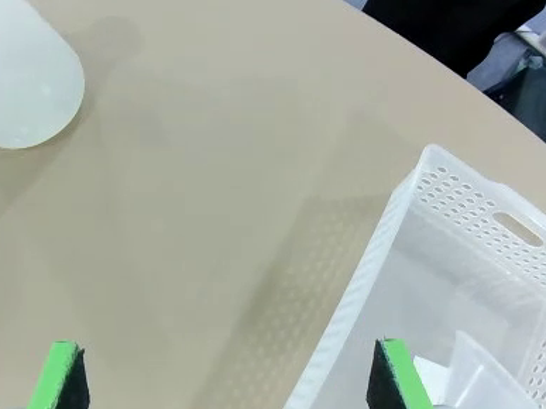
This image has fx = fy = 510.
How far into the scene is the surface at [275, 72], counting from the camera? A rough figure will do.
=> The surface at [275, 72] sits about 17 inches away.
What is the distance between the surface at [528, 133] and the surface at [346, 38], measured point to point? A rough figure will do.
=> Just about 8 inches.
How far away does the surface at [186, 320] sit from the point where this was shot? A rough figure will do.
=> It's 14 inches away.
Straight-line distance, the surface at [275, 72] to the surface at [186, 320]? A rough figure will do.
=> Just about 9 inches.
I need the actual distance from the surface at [14, 155] to the surface at [383, 195], not the on-screen one. A rough figure will do.
=> ~12 inches
How far does the surface at [20, 275] lie from the point of view of this shot? A rough figure will do.
=> I'd estimate 13 inches.
quick check: the surface at [14, 155] or the surface at [346, 38] closer to cam?
=> Going with the surface at [14, 155].
